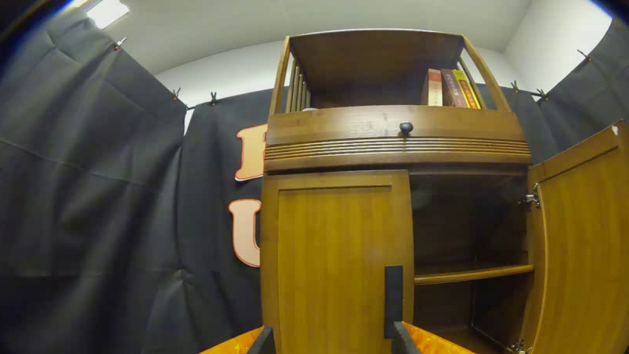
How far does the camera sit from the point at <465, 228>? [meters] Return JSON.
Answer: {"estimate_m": 0.674}
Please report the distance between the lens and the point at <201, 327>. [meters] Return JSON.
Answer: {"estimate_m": 0.850}
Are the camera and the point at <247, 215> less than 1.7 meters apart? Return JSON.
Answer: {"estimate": true}
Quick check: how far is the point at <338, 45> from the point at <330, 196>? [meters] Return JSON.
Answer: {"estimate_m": 0.649}
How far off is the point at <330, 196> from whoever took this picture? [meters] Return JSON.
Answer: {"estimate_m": 0.450}
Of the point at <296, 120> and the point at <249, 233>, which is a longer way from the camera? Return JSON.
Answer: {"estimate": "point at <249, 233>"}
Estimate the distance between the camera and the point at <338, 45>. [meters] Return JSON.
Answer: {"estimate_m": 0.760}
